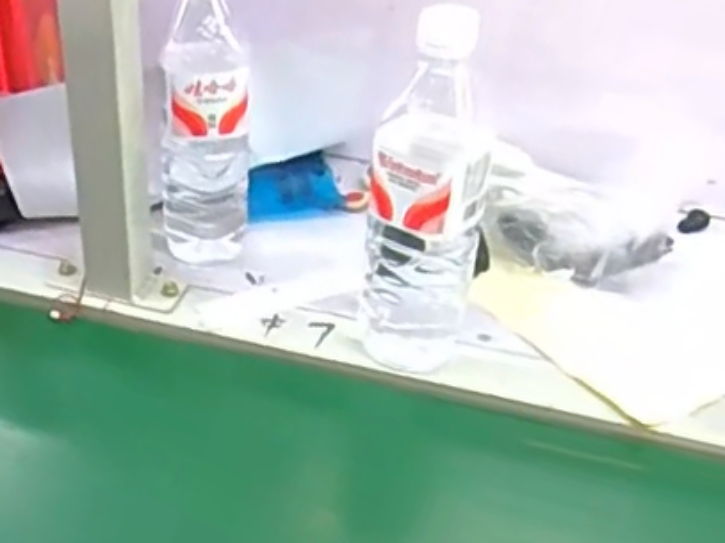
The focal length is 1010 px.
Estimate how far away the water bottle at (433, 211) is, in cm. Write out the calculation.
Endpoints: (448, 3), (406, 372)
Real span: about 22.6 cm
Apparent span = sqrt((448 - 406)^2 + (372 - 3)^2) = 371 px
Depth = focal length * real span / apparent span = 1010 * 22.6 / 371 = 61.5 cm
